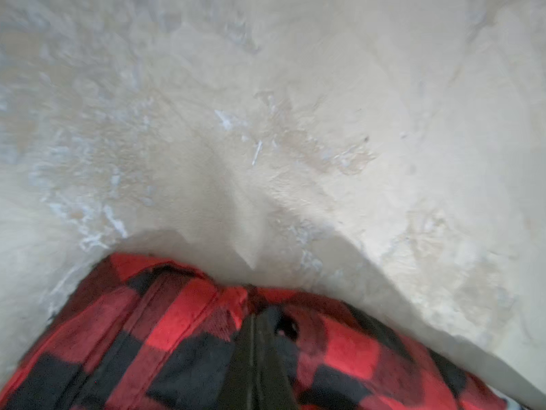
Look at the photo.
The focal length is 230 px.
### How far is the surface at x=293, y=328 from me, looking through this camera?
107 mm

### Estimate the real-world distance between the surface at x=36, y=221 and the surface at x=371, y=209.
166 mm

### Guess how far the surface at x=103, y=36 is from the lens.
87 mm

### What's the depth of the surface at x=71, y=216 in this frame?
93 mm

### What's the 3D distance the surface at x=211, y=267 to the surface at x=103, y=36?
106 mm

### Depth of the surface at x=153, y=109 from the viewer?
97 mm

